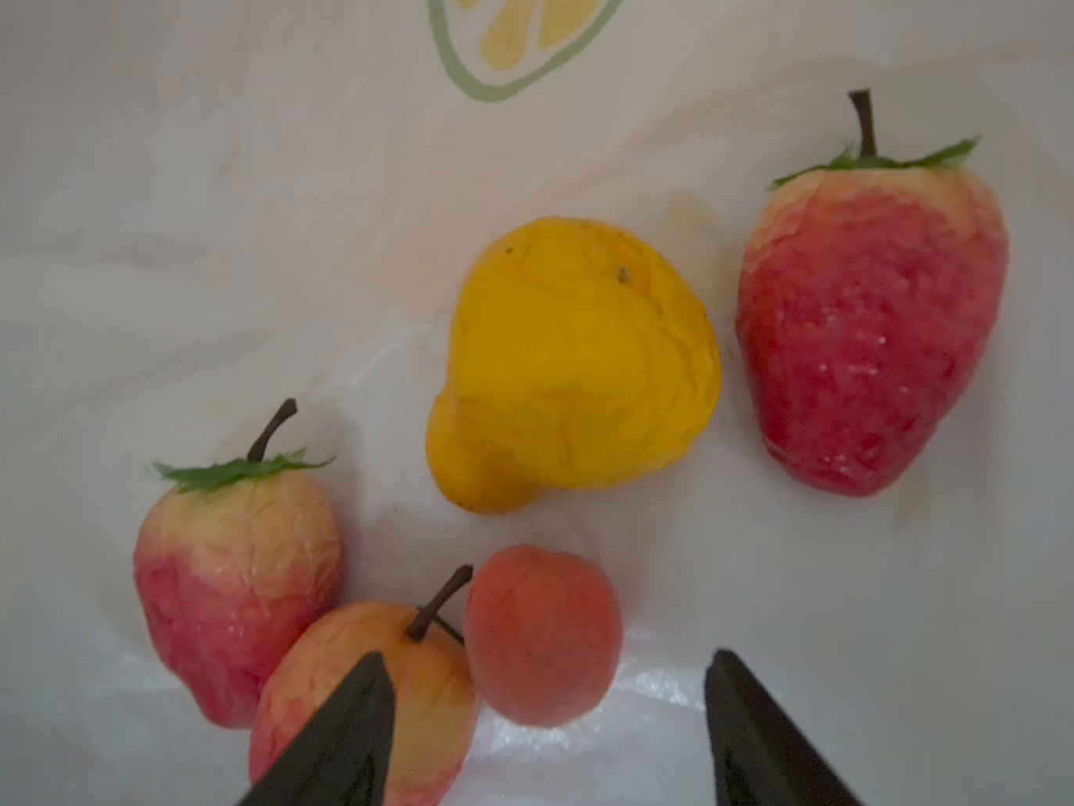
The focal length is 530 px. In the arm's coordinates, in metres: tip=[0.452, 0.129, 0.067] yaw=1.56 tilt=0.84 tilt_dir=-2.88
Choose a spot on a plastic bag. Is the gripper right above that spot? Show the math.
Plastic bag: pixel (107, 169)
Going straight down, the gripper lands at: (574, 659)
Offset right in the image: about -0.247 m
Offset up in the image: about 0.201 m
Image right, in the arm's axes = (cos(yaw), sin(yaw)) = (cos(1.56), sin(1.56)) = (0.011, 1.000)
Image up, in the arm's axes = (-sin(yaw), cos(yaw)) = (-1.000, 0.011)
Move = offset right * image right + offset up * image up = -0.247 * (0.011, 1.000) + 0.201 * (-1.000, 0.011) = (-0.204, -0.245) m
New position = tip + move = (0.452, 0.129) + (-0.204, -0.245) = (0.248, -0.116) m
Length of the move = sqrt((-0.204)^2 + (-0.245)^2) = 0.319 m
Lined up (within 0.02 m)? 0.319 >= 0.02, so no
